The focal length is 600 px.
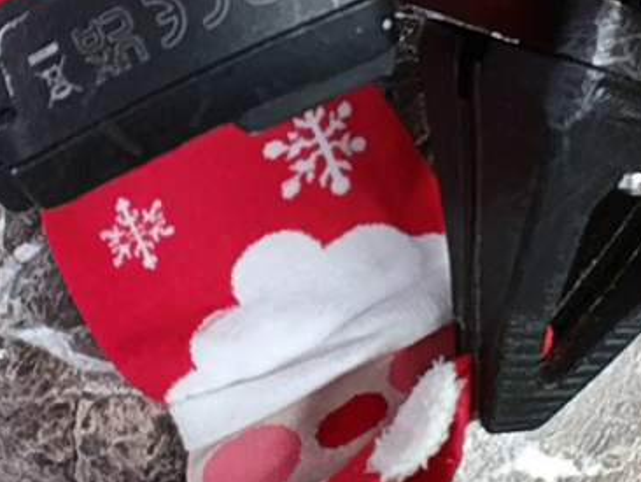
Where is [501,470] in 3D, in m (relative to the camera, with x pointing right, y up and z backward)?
(0.043, -0.056, -0.134)

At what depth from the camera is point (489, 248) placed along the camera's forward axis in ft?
0.31

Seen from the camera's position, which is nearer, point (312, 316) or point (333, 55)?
point (333, 55)

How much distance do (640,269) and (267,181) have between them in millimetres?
78

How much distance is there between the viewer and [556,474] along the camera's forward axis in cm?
13.6

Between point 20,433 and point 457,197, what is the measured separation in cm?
10.5

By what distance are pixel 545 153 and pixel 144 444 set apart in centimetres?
10.0

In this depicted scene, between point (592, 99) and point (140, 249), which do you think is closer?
point (592, 99)

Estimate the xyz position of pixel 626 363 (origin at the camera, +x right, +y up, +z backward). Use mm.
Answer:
(80, -34, -143)

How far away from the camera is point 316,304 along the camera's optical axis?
125 millimetres

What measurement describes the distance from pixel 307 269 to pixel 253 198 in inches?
0.73

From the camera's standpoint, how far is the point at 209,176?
0.407 ft

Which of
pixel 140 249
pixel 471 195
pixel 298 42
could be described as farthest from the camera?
pixel 140 249

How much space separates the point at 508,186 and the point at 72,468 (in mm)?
106

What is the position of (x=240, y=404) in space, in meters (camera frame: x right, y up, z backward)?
(-0.016, -0.033, -0.118)

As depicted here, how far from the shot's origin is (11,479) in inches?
4.56

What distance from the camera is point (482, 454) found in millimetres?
134

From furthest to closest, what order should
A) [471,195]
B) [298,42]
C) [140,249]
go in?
[140,249], [471,195], [298,42]

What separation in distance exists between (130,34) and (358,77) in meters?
0.03

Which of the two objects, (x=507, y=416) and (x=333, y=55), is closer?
(x=333, y=55)

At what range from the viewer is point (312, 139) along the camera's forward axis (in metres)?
0.13

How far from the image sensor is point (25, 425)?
118 millimetres

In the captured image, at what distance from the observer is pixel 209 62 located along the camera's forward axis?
5.9cm
